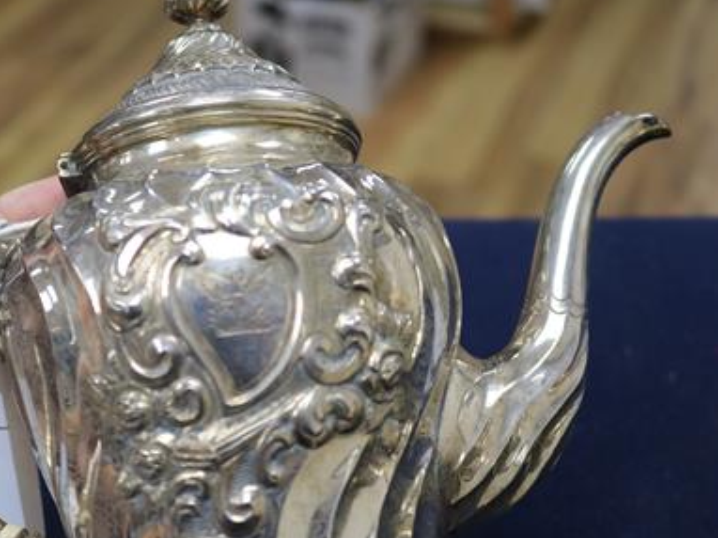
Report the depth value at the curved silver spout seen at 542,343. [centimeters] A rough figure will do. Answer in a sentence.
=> Measured from the camera, the curved silver spout seen at 542,343 is 53 cm away.
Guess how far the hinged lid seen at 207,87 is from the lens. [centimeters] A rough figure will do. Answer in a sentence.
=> The range from the camera to the hinged lid seen at 207,87 is 52 cm.
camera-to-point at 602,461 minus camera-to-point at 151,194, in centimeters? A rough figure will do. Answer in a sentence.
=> The extra depth of the point at 602,461 over the point at 151,194 is 16 cm.
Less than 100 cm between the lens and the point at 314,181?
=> yes
